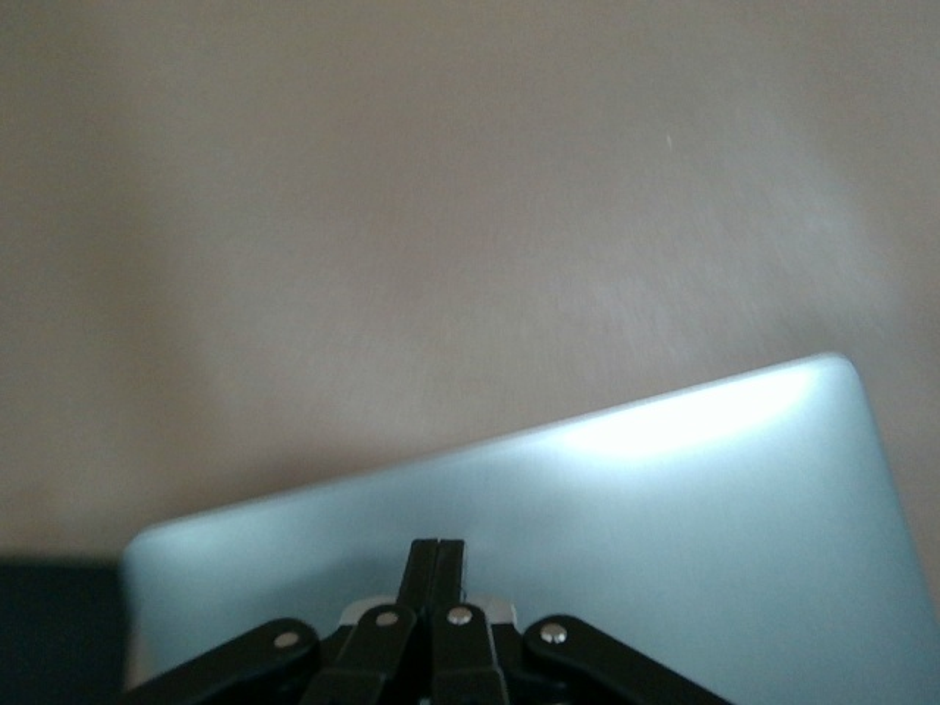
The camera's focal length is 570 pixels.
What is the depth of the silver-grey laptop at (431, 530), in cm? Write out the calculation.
Physical span ≈ 30.4 cm
Opposite edges: (150, 530), (905, 530)
Span in the image = 905 − 150 = 755 px
Distance from the camera = focal length × physical span ÷ span in the image = 570 × 30.4 ÷ 755 = 23.0 cm
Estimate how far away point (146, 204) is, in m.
0.251
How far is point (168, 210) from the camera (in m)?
0.250
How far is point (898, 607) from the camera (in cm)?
22.2
